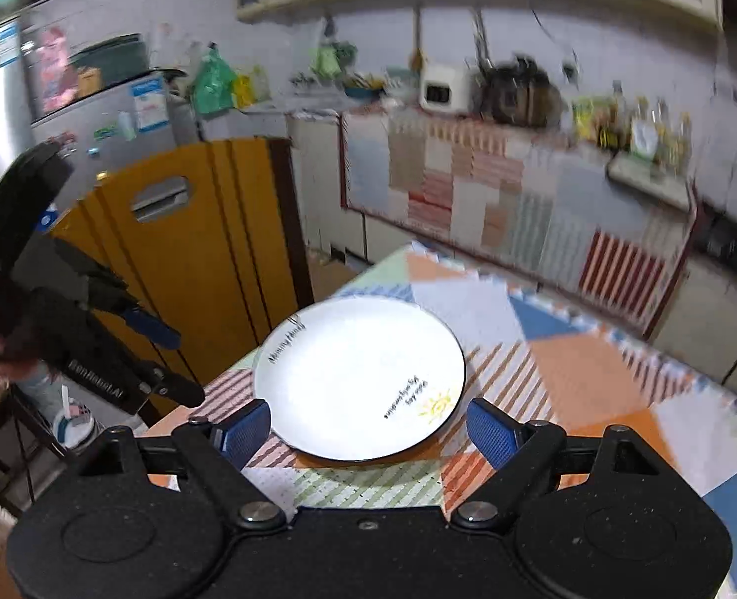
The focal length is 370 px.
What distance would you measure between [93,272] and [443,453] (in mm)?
323

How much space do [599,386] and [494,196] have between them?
0.954 meters

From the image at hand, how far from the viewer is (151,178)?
0.446m

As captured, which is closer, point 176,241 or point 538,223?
point 176,241

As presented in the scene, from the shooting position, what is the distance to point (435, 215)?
1382 mm

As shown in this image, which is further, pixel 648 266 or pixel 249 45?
pixel 249 45

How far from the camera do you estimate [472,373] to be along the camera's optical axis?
1.212 ft

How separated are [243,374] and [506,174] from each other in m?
1.039

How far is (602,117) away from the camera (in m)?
1.037

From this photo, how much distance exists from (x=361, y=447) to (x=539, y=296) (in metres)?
0.317

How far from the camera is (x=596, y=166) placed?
89.5 cm

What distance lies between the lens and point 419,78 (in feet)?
4.667

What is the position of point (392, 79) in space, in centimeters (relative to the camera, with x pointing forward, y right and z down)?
(148.7, 10.7, -101.0)

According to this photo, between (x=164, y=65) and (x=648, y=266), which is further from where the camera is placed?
(x=164, y=65)

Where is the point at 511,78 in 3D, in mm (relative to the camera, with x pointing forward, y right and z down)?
(1098, 512, -803)

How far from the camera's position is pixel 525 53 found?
3.784 feet

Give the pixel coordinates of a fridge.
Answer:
[74, 101]

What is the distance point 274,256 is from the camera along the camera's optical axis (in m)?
0.596
